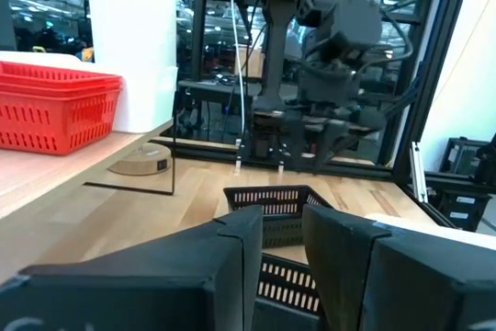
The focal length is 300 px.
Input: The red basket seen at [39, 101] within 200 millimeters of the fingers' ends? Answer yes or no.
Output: No
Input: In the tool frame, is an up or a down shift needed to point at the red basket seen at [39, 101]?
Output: In the tool frame, the vertical direction toward the red basket seen at [39, 101] is up.
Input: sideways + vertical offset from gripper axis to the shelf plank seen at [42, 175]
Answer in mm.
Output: The gripper should go 193 millimeters left and 36 millimeters down.
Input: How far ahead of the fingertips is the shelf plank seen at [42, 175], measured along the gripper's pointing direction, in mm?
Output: Looks like 137 millimeters.
